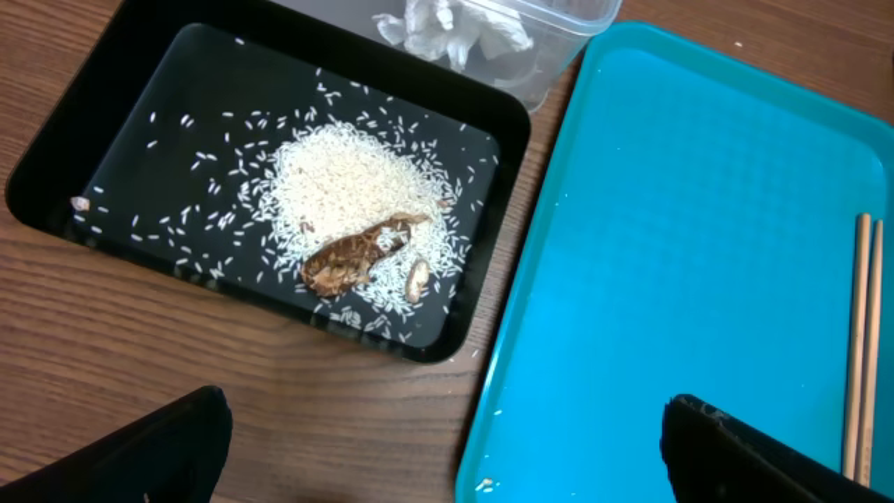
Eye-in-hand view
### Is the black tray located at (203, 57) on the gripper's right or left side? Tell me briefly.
From what I can see, left.

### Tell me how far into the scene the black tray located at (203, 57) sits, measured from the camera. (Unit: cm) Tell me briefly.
About 31.6 cm from the camera.

